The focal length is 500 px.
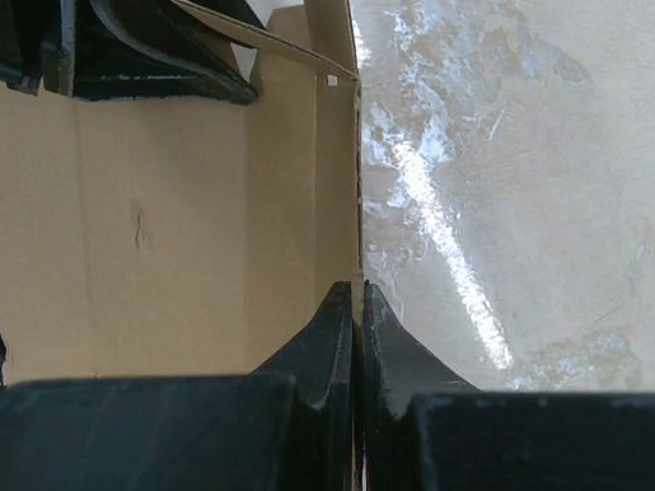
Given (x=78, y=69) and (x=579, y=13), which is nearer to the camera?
(x=78, y=69)

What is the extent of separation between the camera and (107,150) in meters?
0.27

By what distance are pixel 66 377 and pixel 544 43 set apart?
334 mm

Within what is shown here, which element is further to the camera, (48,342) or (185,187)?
(48,342)

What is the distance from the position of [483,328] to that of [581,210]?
0.09m

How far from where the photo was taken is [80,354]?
0.958 ft

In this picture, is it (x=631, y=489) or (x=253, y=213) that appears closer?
(x=631, y=489)

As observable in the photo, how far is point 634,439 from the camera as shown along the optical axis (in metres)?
0.03

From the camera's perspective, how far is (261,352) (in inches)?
11.20

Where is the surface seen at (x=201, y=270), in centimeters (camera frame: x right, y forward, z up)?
(-6.8, 27.8, -1.3)

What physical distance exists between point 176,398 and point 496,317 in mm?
281

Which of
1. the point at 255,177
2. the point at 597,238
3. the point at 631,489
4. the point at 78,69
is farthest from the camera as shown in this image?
the point at 597,238

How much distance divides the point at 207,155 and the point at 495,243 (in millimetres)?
168

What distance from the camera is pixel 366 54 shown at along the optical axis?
280 millimetres

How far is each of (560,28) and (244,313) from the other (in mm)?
240

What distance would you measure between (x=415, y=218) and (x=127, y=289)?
166 mm

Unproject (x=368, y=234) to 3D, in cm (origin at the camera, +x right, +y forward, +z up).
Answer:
(2.4, 29.0, 0.6)

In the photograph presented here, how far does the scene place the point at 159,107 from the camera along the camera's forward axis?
26.0 cm

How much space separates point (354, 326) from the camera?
0.11m

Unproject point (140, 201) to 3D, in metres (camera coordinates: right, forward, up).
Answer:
(-0.099, 0.272, 0.024)

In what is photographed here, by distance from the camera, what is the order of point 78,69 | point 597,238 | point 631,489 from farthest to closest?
point 597,238
point 78,69
point 631,489

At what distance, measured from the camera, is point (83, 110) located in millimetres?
263

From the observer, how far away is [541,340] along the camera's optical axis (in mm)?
290
